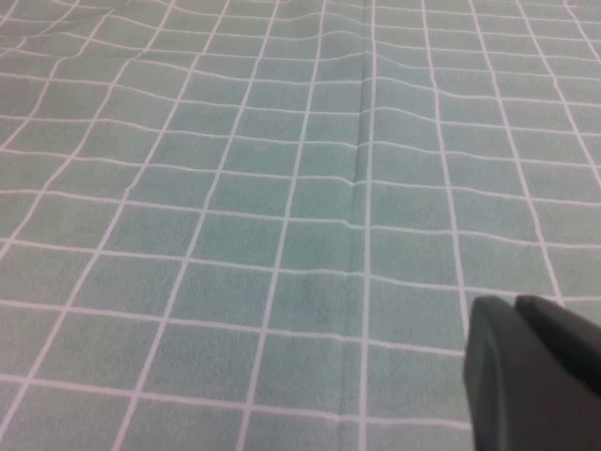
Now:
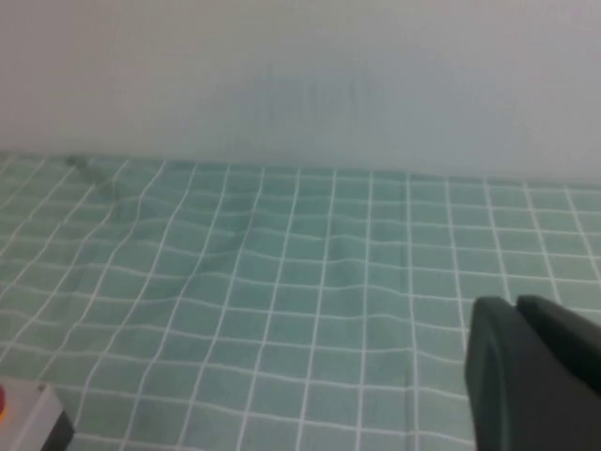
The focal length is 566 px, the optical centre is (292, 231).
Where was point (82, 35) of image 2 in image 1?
out of view
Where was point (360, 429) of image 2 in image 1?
[307, 110]
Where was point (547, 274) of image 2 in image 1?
[518, 12]
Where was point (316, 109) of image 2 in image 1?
out of view
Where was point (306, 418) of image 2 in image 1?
[246, 102]
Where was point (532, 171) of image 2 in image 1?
out of view
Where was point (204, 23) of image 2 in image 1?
out of view
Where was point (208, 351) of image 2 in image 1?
[133, 54]
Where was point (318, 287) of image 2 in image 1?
[266, 16]
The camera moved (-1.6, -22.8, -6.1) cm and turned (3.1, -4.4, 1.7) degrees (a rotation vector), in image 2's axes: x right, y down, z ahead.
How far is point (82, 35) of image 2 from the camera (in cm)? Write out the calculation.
In image 1: out of view, so can't triangulate
Estimated depth ≈ 71.2 cm
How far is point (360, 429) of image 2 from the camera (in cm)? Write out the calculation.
In image 1: (307, 110)
Lens distortion: small
Without the rotation = (307, 110) rotated by (-3.1, 4.4, -1.7) degrees = (347, 140)
Shift in y = 140 - 429 = -289 px
Pixels from centre = 140 - 231 = -91 px
Depth = (focal length × move down - pixels from centre × move ahead) / shift = (566 × (-22.8) - (-91) × (-6.1)) / (-289) = (-12904.8 - 555.1) / (-289) = -13459.9 / (-289) = 46.6 cm
